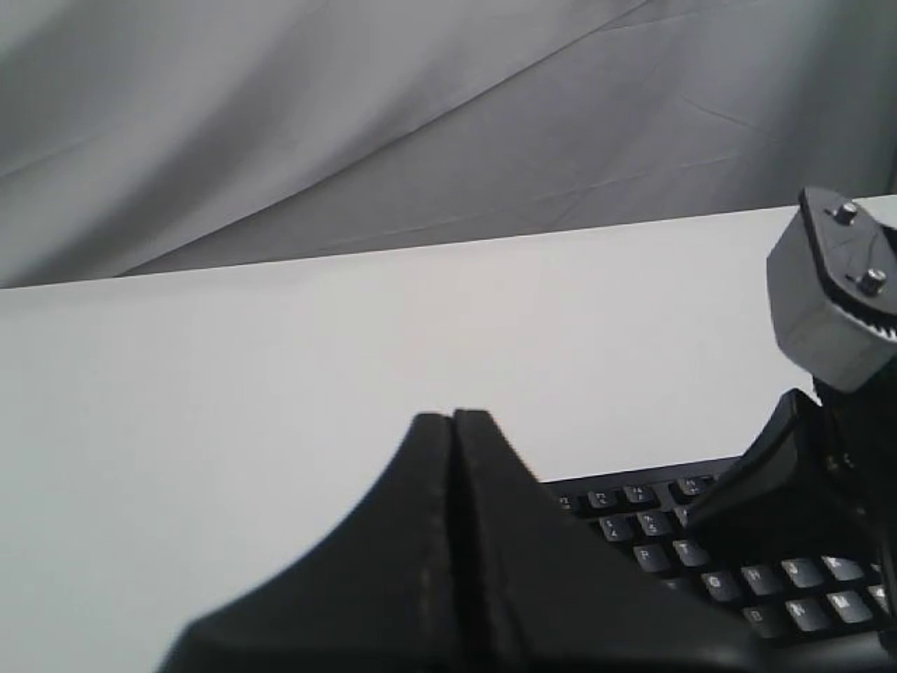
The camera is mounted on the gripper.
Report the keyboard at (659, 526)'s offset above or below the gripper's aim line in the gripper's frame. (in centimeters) Move 13.8 cm down.
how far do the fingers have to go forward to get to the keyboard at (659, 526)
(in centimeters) Looks like 16.7 cm.
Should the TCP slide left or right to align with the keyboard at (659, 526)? Should be right.
